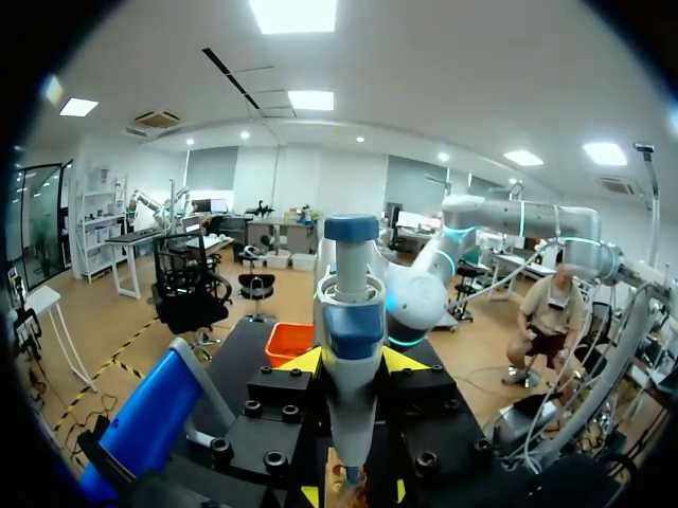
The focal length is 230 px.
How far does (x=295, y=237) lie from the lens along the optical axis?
3868mm

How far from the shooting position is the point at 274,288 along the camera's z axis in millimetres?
2913

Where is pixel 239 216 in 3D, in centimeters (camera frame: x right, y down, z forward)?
(-246.2, -107.9, 457.2)

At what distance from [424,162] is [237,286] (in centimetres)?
507.6

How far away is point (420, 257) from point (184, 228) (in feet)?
6.777

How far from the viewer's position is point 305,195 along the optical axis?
497.1 centimetres

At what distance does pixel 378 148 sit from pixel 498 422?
507.4cm

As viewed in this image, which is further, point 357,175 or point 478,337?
point 357,175

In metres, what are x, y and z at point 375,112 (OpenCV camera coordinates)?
(0.395, -2.282, 2.812)

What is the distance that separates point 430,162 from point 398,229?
6.416ft

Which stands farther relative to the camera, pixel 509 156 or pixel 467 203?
pixel 509 156

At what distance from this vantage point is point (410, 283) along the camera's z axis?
0.320m

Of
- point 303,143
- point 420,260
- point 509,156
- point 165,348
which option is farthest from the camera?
point 303,143

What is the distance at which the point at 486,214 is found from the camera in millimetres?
510

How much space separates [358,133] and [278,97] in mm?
1751

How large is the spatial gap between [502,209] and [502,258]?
316.4 centimetres

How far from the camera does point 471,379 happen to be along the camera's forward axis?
1.489m

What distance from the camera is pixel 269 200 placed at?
16.517 ft

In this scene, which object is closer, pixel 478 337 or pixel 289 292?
pixel 478 337

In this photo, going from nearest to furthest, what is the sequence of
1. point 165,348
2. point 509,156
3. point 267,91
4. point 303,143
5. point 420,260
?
1. point 420,260
2. point 165,348
3. point 267,91
4. point 509,156
5. point 303,143

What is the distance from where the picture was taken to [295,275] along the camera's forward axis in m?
3.465

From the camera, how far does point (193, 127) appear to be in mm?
2845

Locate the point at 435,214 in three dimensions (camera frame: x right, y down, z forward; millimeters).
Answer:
(2256, -1301, 5461)
